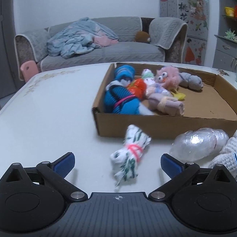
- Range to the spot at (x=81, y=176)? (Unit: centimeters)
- approx. 15.3 cm
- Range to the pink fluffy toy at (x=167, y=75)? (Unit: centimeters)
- approx. 29.5 cm
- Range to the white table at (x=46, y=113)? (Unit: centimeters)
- approx. 26.3 cm
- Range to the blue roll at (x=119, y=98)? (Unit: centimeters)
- approx. 19.8 cm
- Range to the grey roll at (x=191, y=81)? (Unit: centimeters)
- approx. 30.7 cm
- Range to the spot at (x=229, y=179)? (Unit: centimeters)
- approx. 6.1 cm
